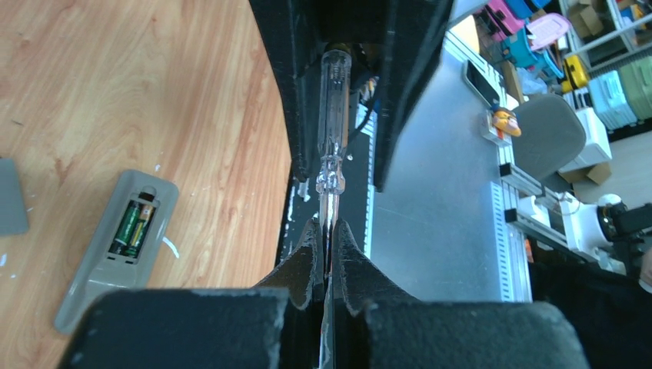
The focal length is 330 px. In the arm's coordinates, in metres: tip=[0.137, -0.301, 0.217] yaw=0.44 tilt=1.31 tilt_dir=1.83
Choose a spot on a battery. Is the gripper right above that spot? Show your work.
Battery: at (132, 251)
Spot straight below the gripper: (201, 271)
Gap right in the image: about -0.062 m
Gap up in the image: about 0.008 m
Image right, in the arm's axes = (cos(yaw), sin(yaw)) = (cos(0.44), sin(0.44)) = (0.905, 0.426)
Image up, in the arm's axes = (-sin(yaw), cos(yaw)) = (-0.426, 0.905)
Move = gap right * image right + gap up * image up = -0.062 * (0.905, 0.426) + 0.008 * (-0.426, 0.905) = (-0.060, -0.019) m
New position = tip + move = (0.137, -0.301) + (-0.060, -0.019) = (0.077, -0.320) m
Distance to move = sqrt((-0.060)^2 + (-0.019)^2) = 0.063 m
Lined up (within 0.02 m)? 0.063 >= 0.02, so no
